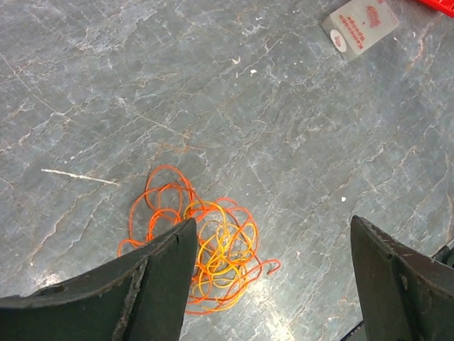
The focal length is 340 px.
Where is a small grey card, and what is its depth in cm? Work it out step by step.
Position in the image: (360, 22)
Endpoints: (347, 4), (375, 43)
Size in the image = √((375 − 347)² + (43 − 4)²) = 48 px
True size ≈ 6.8 cm
Depth = focal length × true size ÷ size in the image = 340 × 6.8 ÷ 48 = 48.2 cm
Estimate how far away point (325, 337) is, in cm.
41.8
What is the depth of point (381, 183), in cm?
49.1
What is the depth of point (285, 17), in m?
0.46
